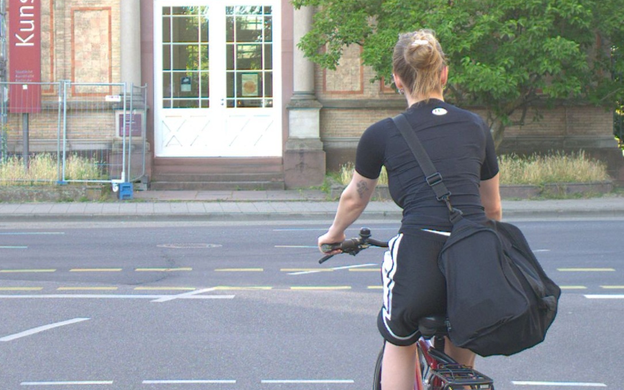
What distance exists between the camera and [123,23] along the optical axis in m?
40.7

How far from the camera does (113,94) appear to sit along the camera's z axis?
134 ft

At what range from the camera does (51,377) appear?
11976 millimetres

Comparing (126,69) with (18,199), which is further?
(126,69)

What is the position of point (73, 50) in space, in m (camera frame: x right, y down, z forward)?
(-4.91, -2.97, 40.58)

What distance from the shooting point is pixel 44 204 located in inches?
1403

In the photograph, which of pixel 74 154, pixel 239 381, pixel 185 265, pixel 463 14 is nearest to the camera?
pixel 239 381

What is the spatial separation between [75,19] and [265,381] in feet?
96.9

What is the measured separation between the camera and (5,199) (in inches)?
1429

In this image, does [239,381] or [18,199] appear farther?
[18,199]

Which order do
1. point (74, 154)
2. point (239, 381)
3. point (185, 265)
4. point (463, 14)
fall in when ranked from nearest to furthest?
point (239, 381) < point (185, 265) < point (463, 14) < point (74, 154)

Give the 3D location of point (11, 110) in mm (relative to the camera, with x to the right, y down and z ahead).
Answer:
(-6217, -1736, 40657)

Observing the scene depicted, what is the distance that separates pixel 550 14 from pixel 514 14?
70 cm

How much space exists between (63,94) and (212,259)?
64.3 feet

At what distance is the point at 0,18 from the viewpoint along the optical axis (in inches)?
1597

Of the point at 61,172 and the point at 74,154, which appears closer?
the point at 61,172

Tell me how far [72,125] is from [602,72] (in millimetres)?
10797

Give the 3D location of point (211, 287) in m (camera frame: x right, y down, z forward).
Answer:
(-0.94, 0.85, 18.38)

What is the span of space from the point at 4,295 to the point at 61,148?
23173 millimetres

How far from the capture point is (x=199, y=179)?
40216mm

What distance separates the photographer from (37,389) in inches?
447

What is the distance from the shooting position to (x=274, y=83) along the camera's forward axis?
41.2 metres

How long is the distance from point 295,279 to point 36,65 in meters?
18.9
